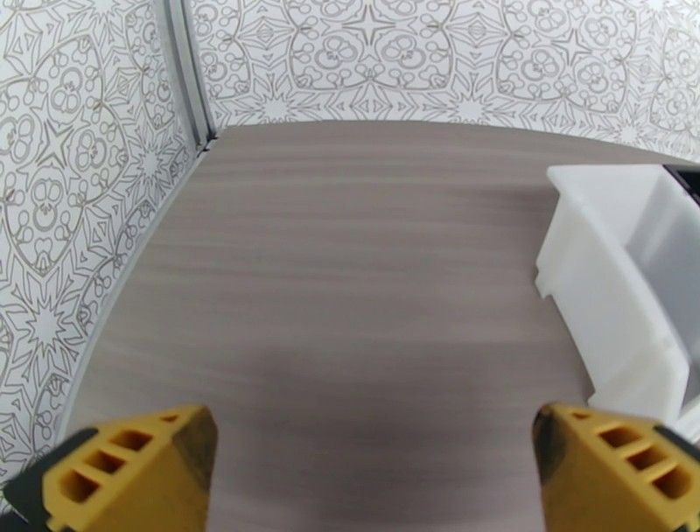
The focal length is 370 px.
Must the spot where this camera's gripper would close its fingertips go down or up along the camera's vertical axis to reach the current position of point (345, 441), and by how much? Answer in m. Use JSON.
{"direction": "down", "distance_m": 0.047}

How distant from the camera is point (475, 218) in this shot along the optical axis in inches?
11.00

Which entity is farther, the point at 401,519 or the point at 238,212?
the point at 238,212

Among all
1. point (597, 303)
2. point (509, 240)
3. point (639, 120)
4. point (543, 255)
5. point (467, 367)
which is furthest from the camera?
point (639, 120)

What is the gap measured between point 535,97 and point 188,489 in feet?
1.570

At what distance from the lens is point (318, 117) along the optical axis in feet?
1.438

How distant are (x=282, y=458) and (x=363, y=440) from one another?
43mm

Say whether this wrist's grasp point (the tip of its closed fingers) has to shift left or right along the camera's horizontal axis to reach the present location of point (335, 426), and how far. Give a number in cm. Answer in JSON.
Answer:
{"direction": "left", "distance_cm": 1.9}

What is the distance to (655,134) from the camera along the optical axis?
0.378m

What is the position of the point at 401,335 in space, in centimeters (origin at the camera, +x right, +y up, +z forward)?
(2.0, -4.7, 21.2)

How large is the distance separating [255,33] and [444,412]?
425 millimetres

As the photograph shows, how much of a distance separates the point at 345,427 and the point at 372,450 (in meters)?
0.019

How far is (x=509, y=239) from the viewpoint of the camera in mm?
263

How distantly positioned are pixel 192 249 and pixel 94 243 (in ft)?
0.422

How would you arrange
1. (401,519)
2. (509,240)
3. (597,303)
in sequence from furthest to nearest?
(509,240), (597,303), (401,519)

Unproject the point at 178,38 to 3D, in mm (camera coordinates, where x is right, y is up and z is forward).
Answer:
(-230, 262, 335)

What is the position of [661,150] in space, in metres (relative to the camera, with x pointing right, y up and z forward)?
(0.448, 0.158, 0.393)

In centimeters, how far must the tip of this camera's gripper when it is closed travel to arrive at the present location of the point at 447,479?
9.4

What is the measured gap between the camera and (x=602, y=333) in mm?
163

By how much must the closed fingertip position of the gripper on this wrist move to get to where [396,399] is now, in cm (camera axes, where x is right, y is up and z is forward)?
(1.3, -2.9, 9.3)

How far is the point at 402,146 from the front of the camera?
359 millimetres

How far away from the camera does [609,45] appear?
1.018 feet

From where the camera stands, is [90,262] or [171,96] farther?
[171,96]

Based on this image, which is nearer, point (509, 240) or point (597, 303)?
point (597, 303)

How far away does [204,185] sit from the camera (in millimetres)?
330

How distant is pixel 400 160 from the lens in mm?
340

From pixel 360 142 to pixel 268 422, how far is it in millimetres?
286
